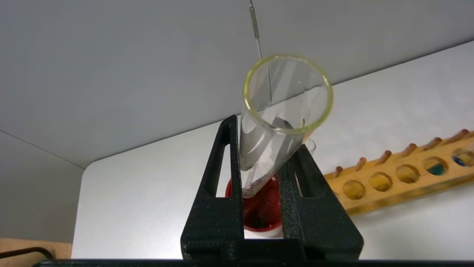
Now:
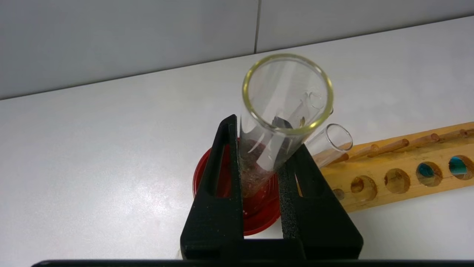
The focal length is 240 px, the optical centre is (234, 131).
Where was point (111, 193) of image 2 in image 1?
[169, 218]
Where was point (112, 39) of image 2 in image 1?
[168, 107]
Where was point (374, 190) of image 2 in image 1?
[363, 190]
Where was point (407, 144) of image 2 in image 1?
[390, 153]
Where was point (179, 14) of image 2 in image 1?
[210, 85]
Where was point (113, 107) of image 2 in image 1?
[169, 155]
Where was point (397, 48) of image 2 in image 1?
[387, 82]
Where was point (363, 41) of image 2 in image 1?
[357, 81]
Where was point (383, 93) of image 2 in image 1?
[380, 119]
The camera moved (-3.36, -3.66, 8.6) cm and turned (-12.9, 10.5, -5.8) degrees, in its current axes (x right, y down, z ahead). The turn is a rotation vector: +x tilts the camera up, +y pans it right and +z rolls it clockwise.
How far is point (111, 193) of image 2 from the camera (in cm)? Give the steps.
Same point in image 1: (169, 218)
Lens distortion: small
With the camera's turn undone = (169, 218) rotated by (12.9, -10.5, 5.8) degrees = (117, 155)
Parallax in y = 155 - 193 = -38 px
Pixels from centre = 155 - 131 = 24 px
Depth = (focal length * move down - pixels from centre * move ahead) / parallax = (240 * (-3.66) - 24 * 8.6) / (-38) = (-878.4 - 206.4) / (-38) = -1084.8 / (-38) = 28.5 cm
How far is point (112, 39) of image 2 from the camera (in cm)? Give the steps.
Same point in image 1: (168, 107)
Lens distortion: small
With the camera's turn undone = (168, 107) rotated by (12.9, -10.5, 5.8) degrees = (118, 36)
Parallax in x = 118 - 112 = 6 px, too small to triangulate
Depth by eye: about 26.7 cm
